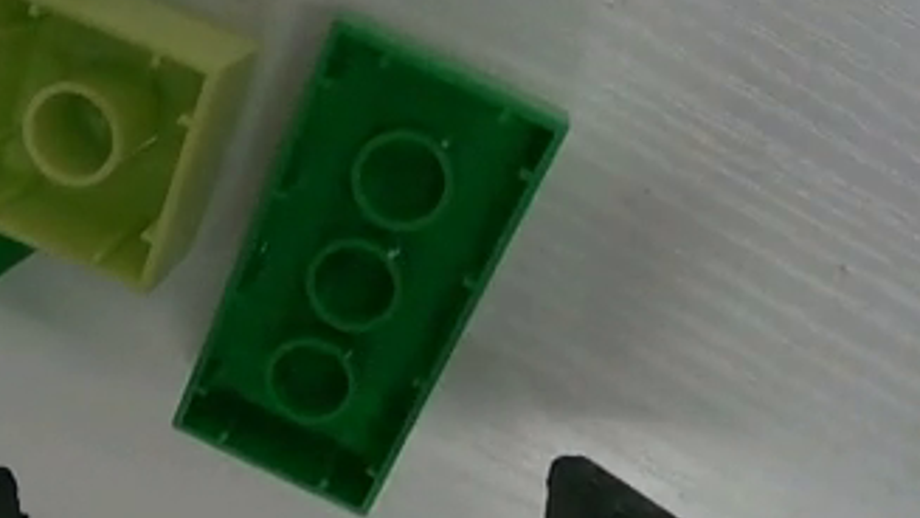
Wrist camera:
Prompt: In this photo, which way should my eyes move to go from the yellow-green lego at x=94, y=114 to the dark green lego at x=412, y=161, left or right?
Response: Right.

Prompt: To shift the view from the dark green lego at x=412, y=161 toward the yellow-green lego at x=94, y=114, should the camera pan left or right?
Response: Left.

